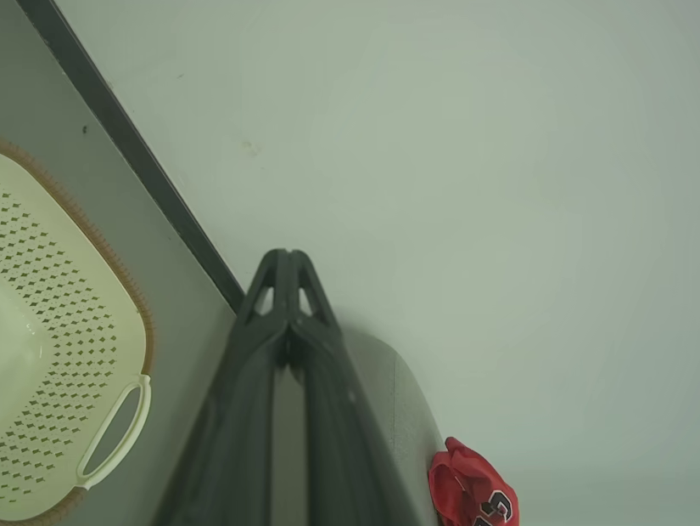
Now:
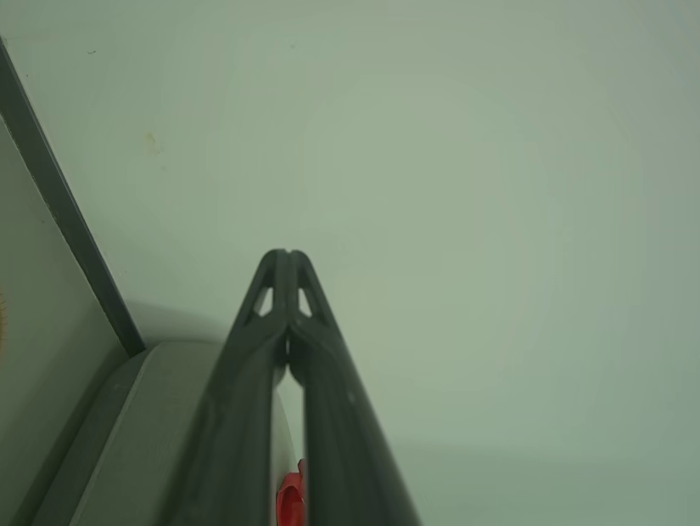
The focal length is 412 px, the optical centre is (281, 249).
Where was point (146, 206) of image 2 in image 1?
[254, 206]
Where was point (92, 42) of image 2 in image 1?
[180, 64]
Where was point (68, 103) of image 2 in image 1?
[170, 125]
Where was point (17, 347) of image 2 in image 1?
[166, 352]
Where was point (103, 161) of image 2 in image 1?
[210, 171]
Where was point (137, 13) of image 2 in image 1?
[214, 24]
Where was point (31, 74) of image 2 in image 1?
[136, 107]
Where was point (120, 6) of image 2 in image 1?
[198, 23]
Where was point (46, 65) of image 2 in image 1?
[146, 96]
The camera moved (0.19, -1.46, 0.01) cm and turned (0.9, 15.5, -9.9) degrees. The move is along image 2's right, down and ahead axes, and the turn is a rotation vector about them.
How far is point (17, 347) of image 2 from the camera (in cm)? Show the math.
Match in image 1: (166, 352)
Lens distortion: small
With the camera's turn undone = (166, 352) rotated by (-0.9, -15.5, 9.9) degrees = (12, 338)
Shift in y = 338 - 347 = -9 px, too small to triangulate
Estimated depth ≈ 60.3 cm
